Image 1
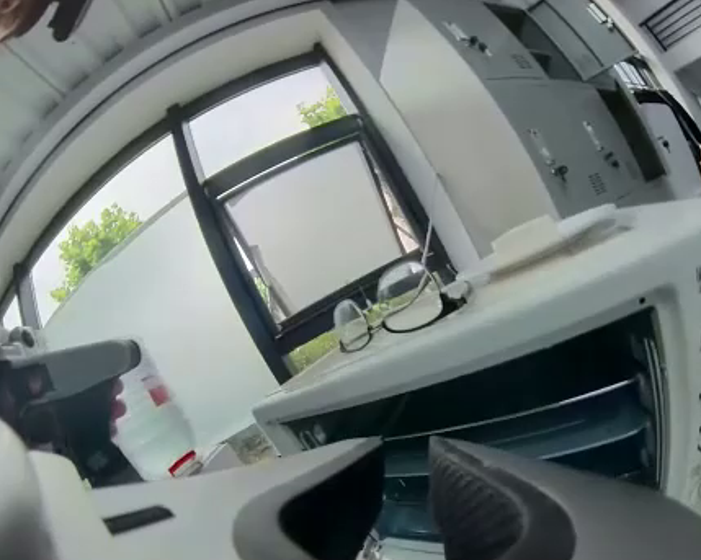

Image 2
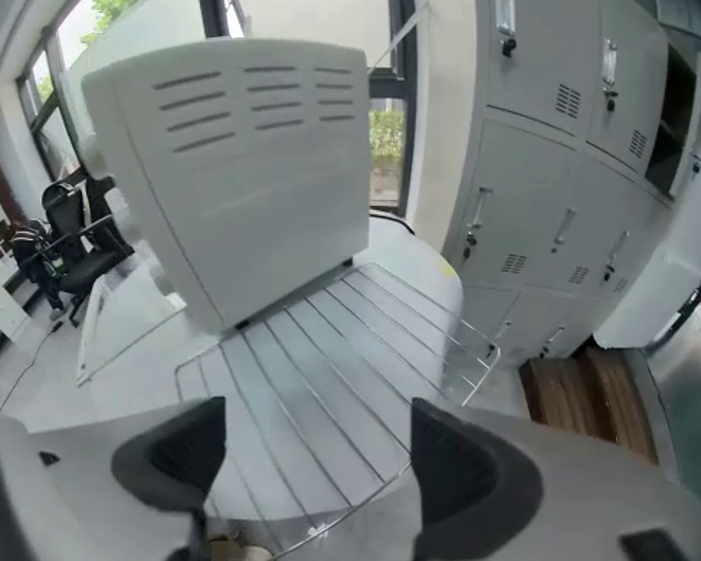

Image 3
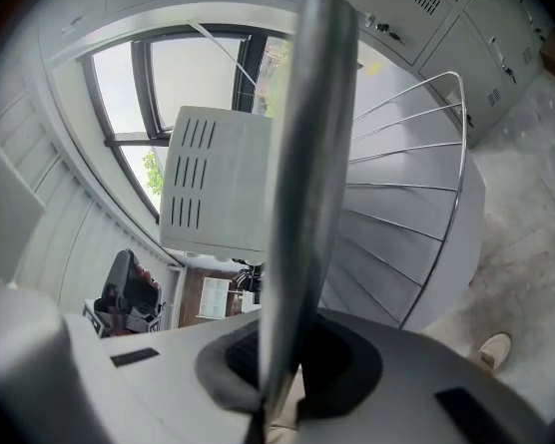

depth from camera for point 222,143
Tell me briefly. Depth: 22.5 cm.
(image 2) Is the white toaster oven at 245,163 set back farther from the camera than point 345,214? No.
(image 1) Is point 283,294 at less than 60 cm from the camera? No.
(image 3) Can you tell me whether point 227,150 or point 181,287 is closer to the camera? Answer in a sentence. Point 227,150 is in front.
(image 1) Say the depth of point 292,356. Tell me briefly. Estimated at 115.9 cm.
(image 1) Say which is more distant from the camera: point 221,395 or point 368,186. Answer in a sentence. My answer is point 368,186.
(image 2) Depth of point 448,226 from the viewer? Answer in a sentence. Its depth is about 54.4 cm.
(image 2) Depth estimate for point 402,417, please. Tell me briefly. Roughly 17.8 cm.
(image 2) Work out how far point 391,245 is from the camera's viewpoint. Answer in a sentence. I'd estimate 38.4 cm.
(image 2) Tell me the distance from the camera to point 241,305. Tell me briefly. Somewhere near 21.2 cm.
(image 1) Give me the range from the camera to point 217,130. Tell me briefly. Maybe 131.5 cm.
